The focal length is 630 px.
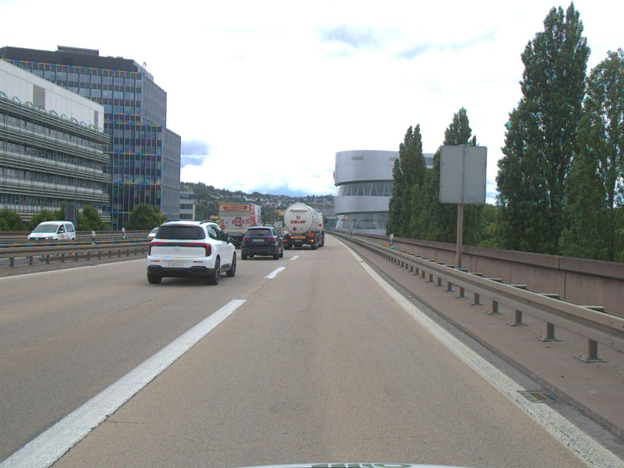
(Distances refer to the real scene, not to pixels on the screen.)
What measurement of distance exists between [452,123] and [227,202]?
36.6m

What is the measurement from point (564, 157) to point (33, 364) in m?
41.8

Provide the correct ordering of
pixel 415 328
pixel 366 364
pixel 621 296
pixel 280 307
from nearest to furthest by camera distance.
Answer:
pixel 366 364 → pixel 621 296 → pixel 415 328 → pixel 280 307

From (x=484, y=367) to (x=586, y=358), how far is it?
3.99ft

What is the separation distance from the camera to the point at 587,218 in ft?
112

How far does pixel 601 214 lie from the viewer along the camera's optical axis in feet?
110

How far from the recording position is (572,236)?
35.4 m

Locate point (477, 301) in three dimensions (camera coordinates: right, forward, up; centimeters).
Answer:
(334, 1263, -129)

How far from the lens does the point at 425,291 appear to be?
15060 mm

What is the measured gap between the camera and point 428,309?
1239cm

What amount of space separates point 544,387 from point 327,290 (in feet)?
32.7

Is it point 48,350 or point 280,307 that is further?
point 280,307

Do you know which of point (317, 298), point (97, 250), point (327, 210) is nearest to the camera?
point (317, 298)

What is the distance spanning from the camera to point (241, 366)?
23.4 feet

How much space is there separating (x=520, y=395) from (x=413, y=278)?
13.0 metres

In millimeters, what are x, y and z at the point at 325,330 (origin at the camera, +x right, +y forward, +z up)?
(204, 9592, -1406)

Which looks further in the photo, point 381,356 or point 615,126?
point 615,126

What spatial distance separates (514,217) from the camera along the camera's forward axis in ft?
147

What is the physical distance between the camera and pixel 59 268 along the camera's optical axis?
22.5m

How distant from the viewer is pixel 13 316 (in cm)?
1054

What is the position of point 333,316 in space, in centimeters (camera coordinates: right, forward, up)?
(38, 1127, -140)

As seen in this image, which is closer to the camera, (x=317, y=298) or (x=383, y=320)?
(x=383, y=320)

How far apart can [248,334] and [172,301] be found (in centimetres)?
458
